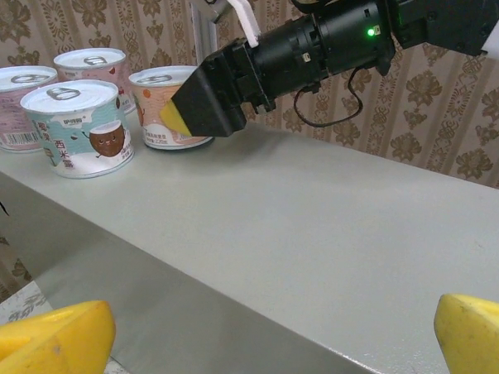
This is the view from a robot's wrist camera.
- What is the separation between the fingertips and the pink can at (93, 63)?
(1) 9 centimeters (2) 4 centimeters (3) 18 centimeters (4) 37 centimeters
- 4
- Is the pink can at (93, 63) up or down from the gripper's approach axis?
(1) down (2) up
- 2
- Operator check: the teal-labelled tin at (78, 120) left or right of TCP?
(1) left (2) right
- 1
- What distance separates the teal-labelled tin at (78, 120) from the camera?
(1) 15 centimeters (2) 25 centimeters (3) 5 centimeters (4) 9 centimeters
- 2
